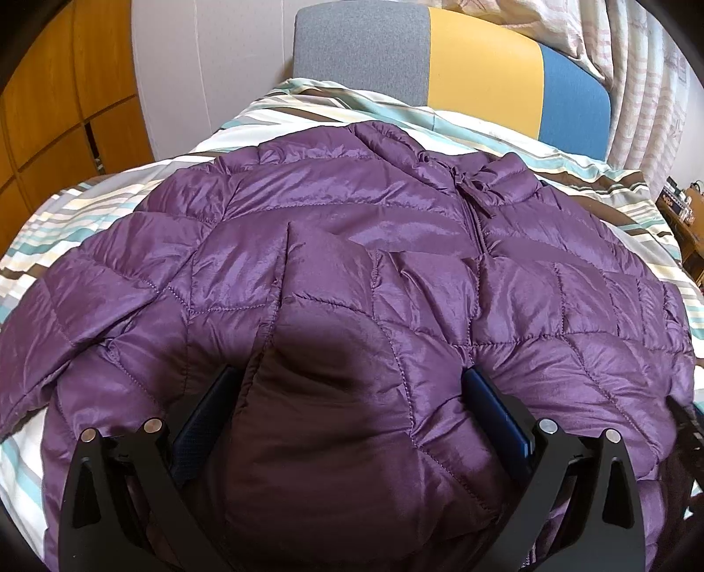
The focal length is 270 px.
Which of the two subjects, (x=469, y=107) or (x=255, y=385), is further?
(x=469, y=107)

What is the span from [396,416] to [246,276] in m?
0.09

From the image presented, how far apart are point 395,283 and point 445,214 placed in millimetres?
81

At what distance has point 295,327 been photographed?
0.307 feet

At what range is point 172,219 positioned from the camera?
138 millimetres

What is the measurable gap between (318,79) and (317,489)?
831 mm

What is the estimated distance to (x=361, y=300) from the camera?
0.11 metres

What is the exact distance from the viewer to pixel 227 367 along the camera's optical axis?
0.10m

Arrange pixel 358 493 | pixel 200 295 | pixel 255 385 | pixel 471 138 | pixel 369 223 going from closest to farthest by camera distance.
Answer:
1. pixel 358 493
2. pixel 255 385
3. pixel 200 295
4. pixel 369 223
5. pixel 471 138

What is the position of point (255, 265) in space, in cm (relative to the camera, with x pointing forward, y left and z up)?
(12.0, 4.5, 1.4)

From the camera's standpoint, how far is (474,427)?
0.09 meters

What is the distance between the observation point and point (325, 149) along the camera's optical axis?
0.18 m

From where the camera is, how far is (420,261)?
0.419 ft

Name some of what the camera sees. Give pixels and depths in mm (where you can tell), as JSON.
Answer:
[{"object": "striped bedspread", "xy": [79, 211]}, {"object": "purple quilted puffer jacket", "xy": [343, 247], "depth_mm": 125}]

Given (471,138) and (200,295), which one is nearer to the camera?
(200,295)

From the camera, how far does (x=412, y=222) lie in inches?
6.02

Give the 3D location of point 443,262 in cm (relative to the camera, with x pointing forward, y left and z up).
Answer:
(13.0, -4.5, 1.6)

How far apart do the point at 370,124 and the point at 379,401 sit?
0.23 m
